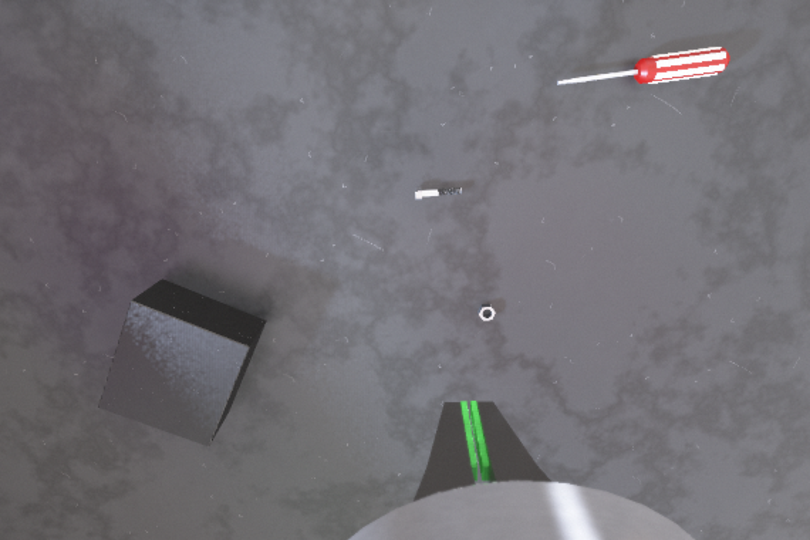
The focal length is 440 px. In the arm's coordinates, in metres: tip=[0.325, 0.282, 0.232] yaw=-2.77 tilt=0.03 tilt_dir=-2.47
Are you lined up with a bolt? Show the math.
Bolt: at (435, 192)
Going straight down, the gripper lands at: (426, 214)
Gap right in the picture ≈ 0.008 m
Gap up in the picture ≈ 0.020 m
Picture right, in the arm's axes = (cos(yaw), sin(yaw)) = (cos(-2.77), sin(-2.77)) = (-0.932, -0.363)
Picture up, in the arm's axes = (-sin(yaw), cos(yaw)) = (0.363, -0.932)
Move = gap right × picture right + gap up × picture up = 0.008 × (-0.932, -0.363) + 0.020 × (0.363, -0.932) = (0.000, -0.022) m
Goal = tip + move = (0.325, 0.282) + (0.000, -0.022) = (0.325, 0.260) m
Length of the move = √(0.000² + (-0.022)²) = 0.022 m
Lined up (within 0.02 m)? 0.022 ≥ 0.02, so no
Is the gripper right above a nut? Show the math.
Nut: at (486, 307)
Going straight down, the gripper lands at: (426, 214)
Gap right in the picture ≈ 0.051 m
Gap up in the picture ≈ -0.084 m
Picture right, in the arm's axes = (cos(yaw), sin(yaw)) = (cos(-2.77), sin(-2.77)) = (-0.932, -0.363)
Picture up, in the arm's axes = (-sin(yaw), cos(yaw)) = (0.363, -0.932)
Move = gap right × picture right + gap up × picture up = 0.051 × (-0.932, -0.363) + (-0.084) × (0.363, -0.932) = (-0.078, 0.060) m
Goal = tip + move = (0.325, 0.282) + (-0.078, 0.060) = (0.247, 0.342) m
Length of the move = √((-0.078)² + 0.060²) = 0.098 m
Lined up (within 0.02 m)? 0.098 ≥ 0.02, so no
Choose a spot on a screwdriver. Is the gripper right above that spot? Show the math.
Screwdriver: at (670, 67)
Going straight down, the gripper lands at: (426, 214)
Gap right in the picture ≈ 0.178 m
Gap up in the picture ≈ 0.106 m
Picture right, in the arm's axes = (cos(yaw), sin(yaw)) = (cos(-2.77), sin(-2.77)) = (-0.932, -0.363)
Picture up, in the arm's axes = (-sin(yaw), cos(yaw)) = (0.363, -0.932)
Move = gap right × picture right + gap up × picture up = 0.178 × (-0.932, -0.363) + 0.106 × (0.363, -0.932) = (-0.127, -0.163) m
Goal = tip + move = (0.325, 0.282) + (-0.127, -0.163) = (0.198, 0.119) m
Length of the move = √((-0.127)² + (-0.163)²) = 0.207 m
Lined up (within 0.02 m)? 0.207 ≥ 0.02, so no
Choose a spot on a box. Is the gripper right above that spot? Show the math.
Box: at (179, 361)
Going straight down, the gripper lands at: (426, 214)
Gap right in the picture ≈ -0.203 m
Gap up in the picture ≈ -0.102 m
Picture right, in the arm's axes = (cos(yaw), sin(yaw)) = (cos(-2.77), sin(-2.77)) = (-0.932, -0.363)
Picture up, in the arm's axes = (-sin(yaw), cos(yaw)) = (0.363, -0.932)
Move = gap right × picture right + gap up × picture up = -0.203 × (-0.932, -0.363) + (-0.102) × (0.363, -0.932) = (0.152, 0.169) m
Goal = tip + move = (0.325, 0.282) + (0.152, 0.169) = (0.477, 0.451) m
Length of the move = √(0.152² + 0.169²) = 0.227 m
Lined up (within 0.02 m)? 0.227 ≥ 0.02, so no
